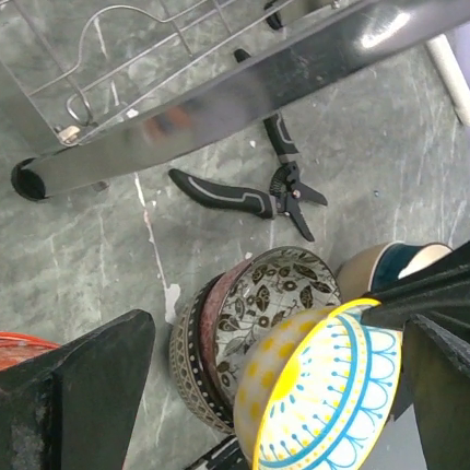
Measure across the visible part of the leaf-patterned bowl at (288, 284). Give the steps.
True size: about 9.4 cm
Opposite edges: (214, 360), (320, 258)
Size in the image = sqrt((320 - 214)^2 + (360 - 258)^2) = 147 px
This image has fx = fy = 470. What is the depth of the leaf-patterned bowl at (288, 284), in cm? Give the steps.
Depth = focal length * true size / size in the image = 470 * 9.4 / 147 = 30.1 cm
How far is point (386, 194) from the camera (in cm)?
56.7
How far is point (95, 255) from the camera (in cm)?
29.7
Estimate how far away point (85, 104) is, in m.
0.29
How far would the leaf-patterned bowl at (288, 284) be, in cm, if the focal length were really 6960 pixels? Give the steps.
Depth = focal length * true size / size in the image = 6960 * 9.4 / 147 = 445.1 cm
